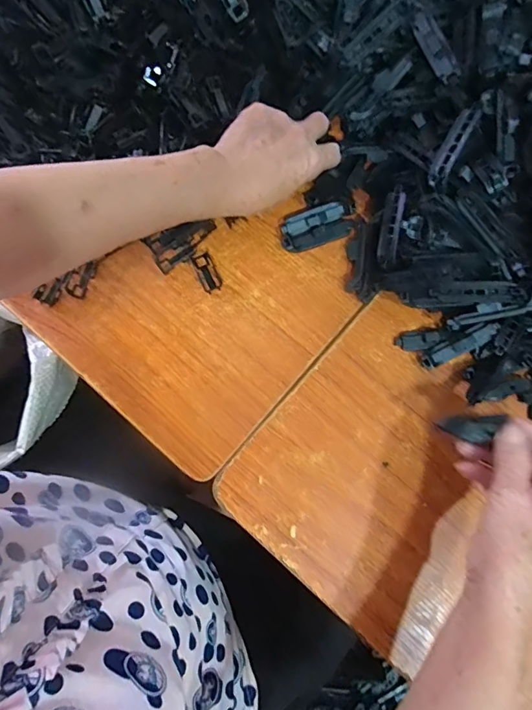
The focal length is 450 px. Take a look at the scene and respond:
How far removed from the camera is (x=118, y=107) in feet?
1.36

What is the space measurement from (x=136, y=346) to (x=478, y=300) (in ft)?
1.02

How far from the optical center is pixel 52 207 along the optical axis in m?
0.27

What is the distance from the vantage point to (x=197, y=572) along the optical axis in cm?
43.5

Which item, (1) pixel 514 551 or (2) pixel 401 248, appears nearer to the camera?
(1) pixel 514 551

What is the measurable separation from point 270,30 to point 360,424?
0.37 m

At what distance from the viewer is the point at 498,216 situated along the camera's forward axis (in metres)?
0.38

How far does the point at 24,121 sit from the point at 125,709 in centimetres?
44.9

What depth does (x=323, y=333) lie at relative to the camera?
0.43 m

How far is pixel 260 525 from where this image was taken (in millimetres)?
397

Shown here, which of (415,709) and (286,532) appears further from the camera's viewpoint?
(286,532)

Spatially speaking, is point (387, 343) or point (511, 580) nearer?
point (511, 580)

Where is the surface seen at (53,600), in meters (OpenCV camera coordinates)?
(-0.131, 0.151, 0.278)

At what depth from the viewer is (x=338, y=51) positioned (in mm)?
414

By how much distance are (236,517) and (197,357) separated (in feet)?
0.49

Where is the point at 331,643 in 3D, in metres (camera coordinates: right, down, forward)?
(0.071, 0.316, 0.493)

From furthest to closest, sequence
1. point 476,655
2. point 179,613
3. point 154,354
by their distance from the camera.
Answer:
point 154,354, point 179,613, point 476,655

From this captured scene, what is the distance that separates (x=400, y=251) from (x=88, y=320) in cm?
30.0

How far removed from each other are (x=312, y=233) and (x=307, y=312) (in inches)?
3.12

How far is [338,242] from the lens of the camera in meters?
0.45

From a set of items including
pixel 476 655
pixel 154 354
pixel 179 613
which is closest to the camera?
pixel 476 655

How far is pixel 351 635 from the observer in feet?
1.63

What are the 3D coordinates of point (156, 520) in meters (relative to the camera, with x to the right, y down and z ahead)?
(-0.112, 0.170, 0.463)
